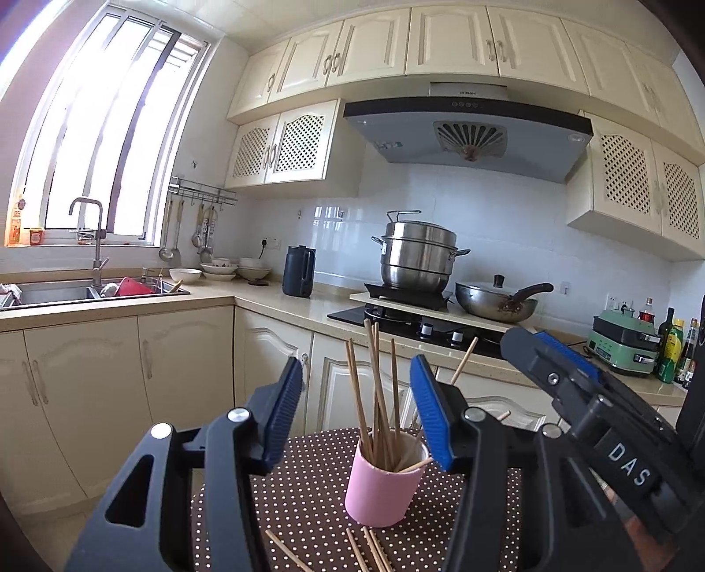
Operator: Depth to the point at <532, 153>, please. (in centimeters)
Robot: approximately 78.0 cm
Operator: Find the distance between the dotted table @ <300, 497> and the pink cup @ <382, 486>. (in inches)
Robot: approximately 5.0 in
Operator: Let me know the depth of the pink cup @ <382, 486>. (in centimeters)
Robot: approximately 22.4 cm
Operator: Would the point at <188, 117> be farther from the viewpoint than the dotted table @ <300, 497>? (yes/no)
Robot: yes
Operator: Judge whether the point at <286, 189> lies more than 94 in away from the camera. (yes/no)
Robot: no
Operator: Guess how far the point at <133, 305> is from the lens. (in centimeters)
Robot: approximately 62.7 cm
